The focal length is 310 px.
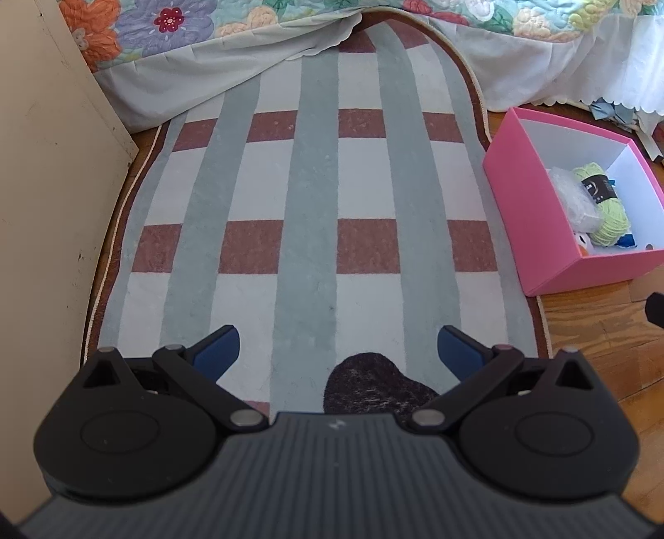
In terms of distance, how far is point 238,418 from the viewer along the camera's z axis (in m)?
0.06

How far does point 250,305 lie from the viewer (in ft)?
1.04

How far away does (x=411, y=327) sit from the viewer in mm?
305

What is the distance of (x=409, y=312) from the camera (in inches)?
12.26

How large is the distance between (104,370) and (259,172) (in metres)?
0.35

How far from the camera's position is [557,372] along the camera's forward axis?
6.7 cm

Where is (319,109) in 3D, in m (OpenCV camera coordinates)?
(-0.025, -0.228, 0.446)

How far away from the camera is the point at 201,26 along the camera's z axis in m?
0.36

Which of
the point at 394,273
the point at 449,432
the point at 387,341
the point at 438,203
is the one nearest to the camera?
the point at 449,432

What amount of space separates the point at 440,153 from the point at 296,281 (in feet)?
0.88

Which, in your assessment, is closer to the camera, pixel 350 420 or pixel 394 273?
pixel 350 420

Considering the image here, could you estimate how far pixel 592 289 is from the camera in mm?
313

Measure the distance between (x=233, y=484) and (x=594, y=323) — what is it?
1.451 ft

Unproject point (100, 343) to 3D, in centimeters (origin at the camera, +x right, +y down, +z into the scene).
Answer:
(-29.6, 11.0, 29.5)

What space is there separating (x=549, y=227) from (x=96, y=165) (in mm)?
567

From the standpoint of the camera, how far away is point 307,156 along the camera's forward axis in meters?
0.40

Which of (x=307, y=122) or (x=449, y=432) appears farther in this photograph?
(x=307, y=122)

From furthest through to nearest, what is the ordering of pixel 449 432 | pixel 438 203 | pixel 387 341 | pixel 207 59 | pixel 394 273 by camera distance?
pixel 207 59, pixel 438 203, pixel 394 273, pixel 387 341, pixel 449 432

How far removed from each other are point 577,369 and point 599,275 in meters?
0.31

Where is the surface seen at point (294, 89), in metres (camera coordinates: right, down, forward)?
(-0.069, -0.278, 0.462)

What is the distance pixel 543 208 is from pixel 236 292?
0.34 metres

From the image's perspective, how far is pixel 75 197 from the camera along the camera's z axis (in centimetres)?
29.3

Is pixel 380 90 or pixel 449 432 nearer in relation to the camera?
pixel 449 432
